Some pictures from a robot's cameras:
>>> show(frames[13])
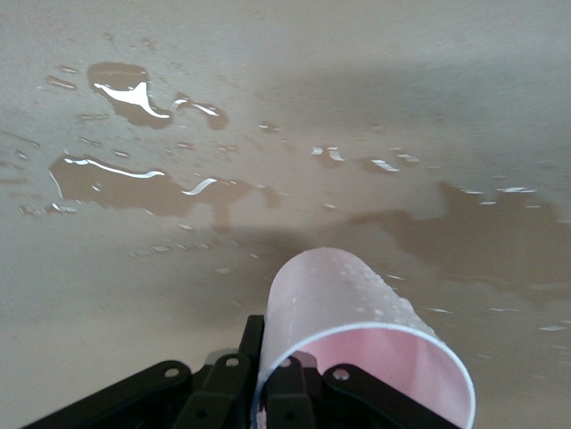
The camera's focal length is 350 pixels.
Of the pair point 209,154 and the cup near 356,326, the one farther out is point 209,154.
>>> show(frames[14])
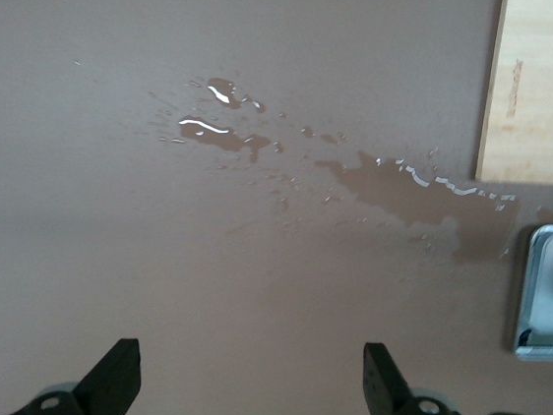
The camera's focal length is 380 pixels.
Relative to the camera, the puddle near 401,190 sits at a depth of 53 cm.
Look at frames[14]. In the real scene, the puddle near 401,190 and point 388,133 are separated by 8 cm, point to point.
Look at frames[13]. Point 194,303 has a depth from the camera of 25 cm.
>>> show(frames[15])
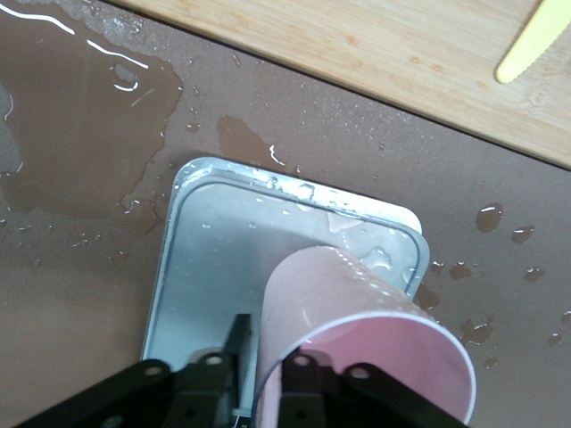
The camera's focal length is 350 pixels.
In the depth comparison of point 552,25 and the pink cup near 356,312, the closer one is the pink cup near 356,312.
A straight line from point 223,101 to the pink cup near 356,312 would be 14 cm long.
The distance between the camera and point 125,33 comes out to 18 cm.
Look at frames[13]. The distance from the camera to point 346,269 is 16 cm.
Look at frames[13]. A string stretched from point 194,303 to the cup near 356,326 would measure 17 cm.
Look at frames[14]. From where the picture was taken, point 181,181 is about 54 cm away.
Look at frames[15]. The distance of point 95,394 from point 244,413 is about 14 cm.
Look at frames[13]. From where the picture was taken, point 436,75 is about 20 cm away.
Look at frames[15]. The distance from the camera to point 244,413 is 22 cm.
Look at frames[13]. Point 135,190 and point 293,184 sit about 10 cm from each other.
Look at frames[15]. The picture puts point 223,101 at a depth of 19 cm.
